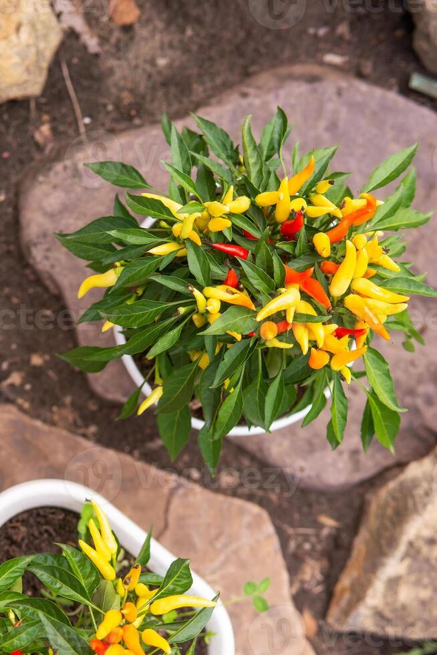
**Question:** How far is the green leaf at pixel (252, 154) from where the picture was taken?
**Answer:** Estimated at 701 mm.

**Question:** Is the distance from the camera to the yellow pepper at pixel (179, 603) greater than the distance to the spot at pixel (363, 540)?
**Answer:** no

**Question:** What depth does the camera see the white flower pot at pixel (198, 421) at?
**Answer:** Maybe 821 mm.

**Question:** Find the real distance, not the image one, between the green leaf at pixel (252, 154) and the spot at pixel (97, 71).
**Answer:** Somewhere around 366 mm.

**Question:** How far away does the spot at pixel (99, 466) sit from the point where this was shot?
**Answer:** Roughly 959 mm from the viewpoint.

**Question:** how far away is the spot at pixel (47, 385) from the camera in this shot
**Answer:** About 976 mm.

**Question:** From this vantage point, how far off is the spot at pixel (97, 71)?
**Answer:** 1006 mm from the camera.

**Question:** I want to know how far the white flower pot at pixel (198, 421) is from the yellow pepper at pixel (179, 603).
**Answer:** Looks like 212 mm.

